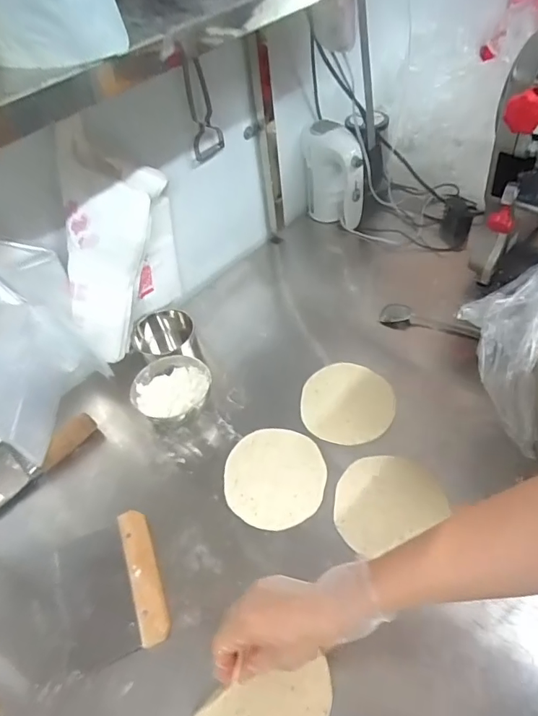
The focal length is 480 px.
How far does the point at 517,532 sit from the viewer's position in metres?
0.342

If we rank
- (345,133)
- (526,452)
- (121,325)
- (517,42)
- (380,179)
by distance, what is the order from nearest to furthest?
(526,452) → (121,325) → (345,133) → (380,179) → (517,42)

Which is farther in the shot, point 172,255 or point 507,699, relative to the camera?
point 172,255

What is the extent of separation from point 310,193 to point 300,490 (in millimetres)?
609

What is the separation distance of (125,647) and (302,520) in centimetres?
23.0

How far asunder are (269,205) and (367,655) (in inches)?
28.97

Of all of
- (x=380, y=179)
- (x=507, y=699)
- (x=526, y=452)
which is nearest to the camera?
(x=507, y=699)

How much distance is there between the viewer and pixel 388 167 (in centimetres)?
94.1

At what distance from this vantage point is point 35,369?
0.656 metres

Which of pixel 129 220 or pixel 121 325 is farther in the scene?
pixel 121 325

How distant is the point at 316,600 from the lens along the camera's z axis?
0.434 m

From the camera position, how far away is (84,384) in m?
0.781

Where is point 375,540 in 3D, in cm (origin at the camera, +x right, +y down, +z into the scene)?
(12.0, 20.7, 54.9)

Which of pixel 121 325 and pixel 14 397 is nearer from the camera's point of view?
pixel 14 397

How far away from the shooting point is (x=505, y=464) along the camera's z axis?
60.5 centimetres

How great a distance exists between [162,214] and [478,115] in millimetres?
635

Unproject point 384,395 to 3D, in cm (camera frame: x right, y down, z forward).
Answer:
(16.1, 5.3, 67.5)

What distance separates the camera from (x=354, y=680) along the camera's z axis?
1.585 ft

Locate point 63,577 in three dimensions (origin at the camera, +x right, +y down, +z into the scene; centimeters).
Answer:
(-23.4, 25.1, 55.8)

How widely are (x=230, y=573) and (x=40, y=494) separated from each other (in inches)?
12.04

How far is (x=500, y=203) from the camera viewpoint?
0.689 meters

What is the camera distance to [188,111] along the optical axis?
2.303ft

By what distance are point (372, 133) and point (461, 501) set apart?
661 millimetres
